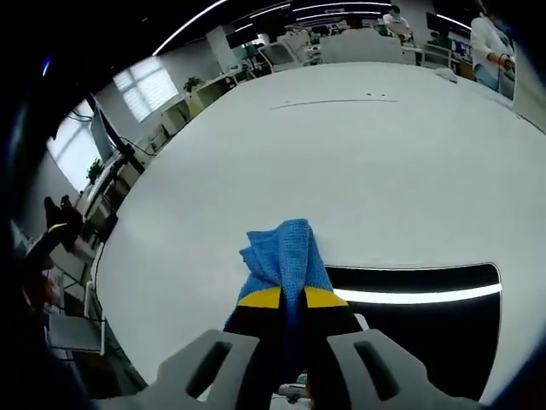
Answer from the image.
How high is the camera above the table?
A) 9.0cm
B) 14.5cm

B

